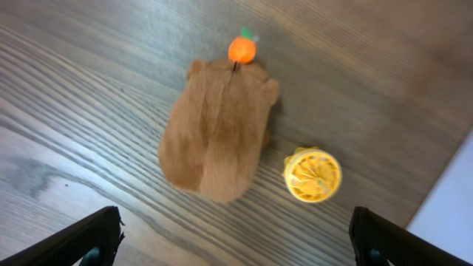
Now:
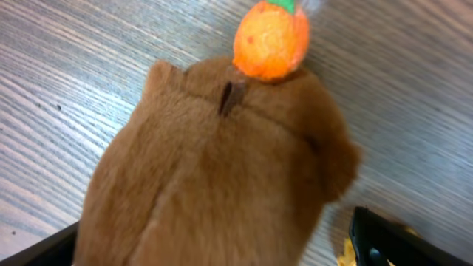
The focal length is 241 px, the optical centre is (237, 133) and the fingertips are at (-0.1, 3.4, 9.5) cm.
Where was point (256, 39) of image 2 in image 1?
[239, 48]
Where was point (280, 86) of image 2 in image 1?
[249, 65]
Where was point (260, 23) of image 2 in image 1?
[241, 43]
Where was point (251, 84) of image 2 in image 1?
[240, 64]
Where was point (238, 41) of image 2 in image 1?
[231, 50]
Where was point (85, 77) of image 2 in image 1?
[140, 72]
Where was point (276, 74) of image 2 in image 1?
[248, 60]
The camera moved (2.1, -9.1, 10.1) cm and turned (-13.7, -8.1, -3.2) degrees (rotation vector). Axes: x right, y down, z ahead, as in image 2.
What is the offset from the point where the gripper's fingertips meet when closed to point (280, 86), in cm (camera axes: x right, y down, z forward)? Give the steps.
In image 1: (249, 65)
Lens distortion: small
With the camera's turn undone = (249, 65) rotated by (13.7, 8.1, 3.2) degrees = (293, -3)
Parallax in y = -3 - 86 = -89 px
Pixels from centre = -3 - 133 = -136 px
Depth = (focal length × move down - pixels from centre × move ahead) / parallax = (241 × (-9.1) - (-136) × 10.1) / (-89) = (-2193.1 - (-1373.6)) / (-89) = -819.5 / (-89) = 9.2 cm
Right of the camera = (x - centre x) × depth / focal length = (280 - 237) × 9.2 / 241 = 1.6 cm
Down from the camera = (y - centre y) × depth / focal length = (86 - 133) × 9.2 / 241 = -1.8 cm
Offset = (right, down, depth) - fingertips = (1.6, -1.8, 9.2) - (-0.1, 3.4, 9.5) = (1.7, -5.2, -0.3) cm
Between the fingers? no
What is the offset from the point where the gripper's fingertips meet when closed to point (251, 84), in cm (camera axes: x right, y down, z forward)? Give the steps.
In image 1: (240, 64)
Lens distortion: small
With the camera's turn undone = (240, 64) rotated by (13.7, 8.1, 3.2) degrees = (283, -5)
Parallax in y = -5 - 84 = -89 px
Pixels from centre = -5 - 133 = -138 px
Depth = (focal length × move down - pixels from centre × move ahead) / parallax = (241 × (-9.1) - (-138) × 10.1) / (-89) = (-2193.1 - (-1393.8)) / (-89) = -799.3 / (-89) = 9.0 cm
Right of the camera = (x - centre x) × depth / focal length = (251 - 237) × 9.0 / 241 = 0.5 cm
Down from the camera = (y - centre y) × depth / focal length = (84 - 133) × 9.0 / 241 = -1.8 cm
Offset = (right, down, depth) - fingertips = (0.5, -1.8, 9.0) - (-0.1, 3.4, 9.5) = (0.6, -5.2, -0.5) cm
Between the fingers? no
